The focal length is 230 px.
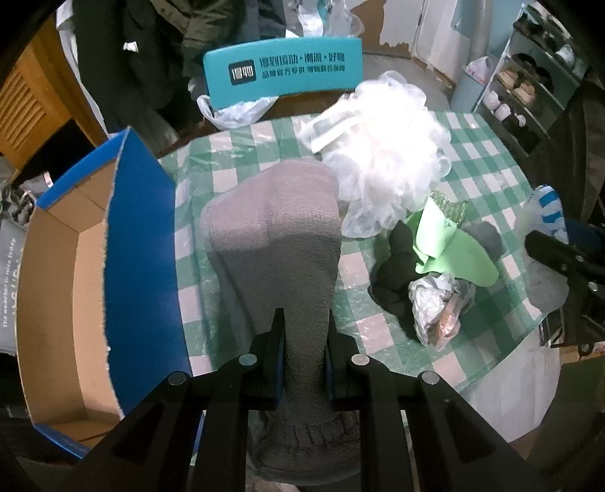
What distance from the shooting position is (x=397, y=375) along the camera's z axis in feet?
0.232

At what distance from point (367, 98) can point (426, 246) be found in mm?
152

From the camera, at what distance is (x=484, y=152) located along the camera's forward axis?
11.67 inches

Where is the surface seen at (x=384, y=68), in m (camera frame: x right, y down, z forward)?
(0.524, -1.168, 1.036)

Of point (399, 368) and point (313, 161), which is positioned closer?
point (313, 161)

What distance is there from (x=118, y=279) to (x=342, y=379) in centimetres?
14.9

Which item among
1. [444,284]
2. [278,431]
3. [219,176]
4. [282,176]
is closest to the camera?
[278,431]

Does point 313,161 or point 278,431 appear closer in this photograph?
point 278,431

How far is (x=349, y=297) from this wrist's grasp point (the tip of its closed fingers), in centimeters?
10.5

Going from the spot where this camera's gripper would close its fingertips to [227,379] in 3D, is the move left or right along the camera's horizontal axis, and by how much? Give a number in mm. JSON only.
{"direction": "left", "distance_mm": 24}

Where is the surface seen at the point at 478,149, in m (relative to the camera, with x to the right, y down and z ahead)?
(0.324, -0.193, 0.299)

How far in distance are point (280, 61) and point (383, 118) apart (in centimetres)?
33.2

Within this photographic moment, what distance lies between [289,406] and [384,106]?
9.46 inches

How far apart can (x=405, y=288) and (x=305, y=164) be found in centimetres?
13.6

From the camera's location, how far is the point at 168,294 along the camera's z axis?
192 mm

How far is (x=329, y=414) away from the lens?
3.72 inches

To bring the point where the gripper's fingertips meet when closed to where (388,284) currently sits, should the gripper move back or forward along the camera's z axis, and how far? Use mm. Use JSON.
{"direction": "forward", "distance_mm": 72}

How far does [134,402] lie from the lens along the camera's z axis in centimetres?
9.2

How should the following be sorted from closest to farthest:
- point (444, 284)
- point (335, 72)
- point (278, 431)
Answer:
point (278, 431) → point (444, 284) → point (335, 72)

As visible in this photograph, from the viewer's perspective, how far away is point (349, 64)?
0.376 m

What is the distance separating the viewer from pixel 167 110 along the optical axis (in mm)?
572

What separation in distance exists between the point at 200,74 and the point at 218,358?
0.494 metres

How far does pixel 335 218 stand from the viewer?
0.407 feet

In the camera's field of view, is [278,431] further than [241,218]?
No

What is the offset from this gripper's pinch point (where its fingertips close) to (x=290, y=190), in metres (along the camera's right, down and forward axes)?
(-0.006, -0.072, 0.001)

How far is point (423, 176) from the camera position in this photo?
0.182 metres

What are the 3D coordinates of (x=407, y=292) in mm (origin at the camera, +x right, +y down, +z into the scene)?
(95, 34, 191)
